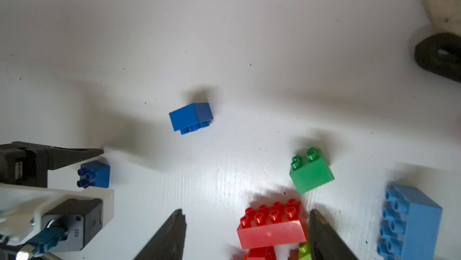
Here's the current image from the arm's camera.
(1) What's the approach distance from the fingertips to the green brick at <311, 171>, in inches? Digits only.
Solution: 2.2
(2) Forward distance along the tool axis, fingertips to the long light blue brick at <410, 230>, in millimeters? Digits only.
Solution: 24
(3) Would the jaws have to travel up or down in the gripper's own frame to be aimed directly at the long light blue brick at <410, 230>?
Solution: down
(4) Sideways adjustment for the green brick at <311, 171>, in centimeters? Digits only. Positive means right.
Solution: 5.3
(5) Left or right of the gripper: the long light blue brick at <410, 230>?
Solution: right
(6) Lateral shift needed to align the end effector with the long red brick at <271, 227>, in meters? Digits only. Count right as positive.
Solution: 0.022
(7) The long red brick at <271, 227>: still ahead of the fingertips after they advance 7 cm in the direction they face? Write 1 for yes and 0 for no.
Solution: 0
